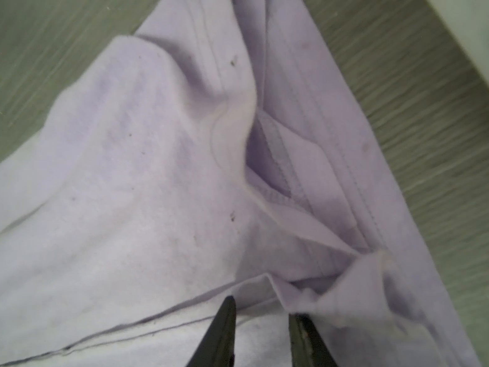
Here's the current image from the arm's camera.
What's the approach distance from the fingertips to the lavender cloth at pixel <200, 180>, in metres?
Approx. 0.030 m
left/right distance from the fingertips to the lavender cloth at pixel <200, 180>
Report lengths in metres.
Left by 0.029 m
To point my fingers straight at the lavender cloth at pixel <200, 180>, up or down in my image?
Up
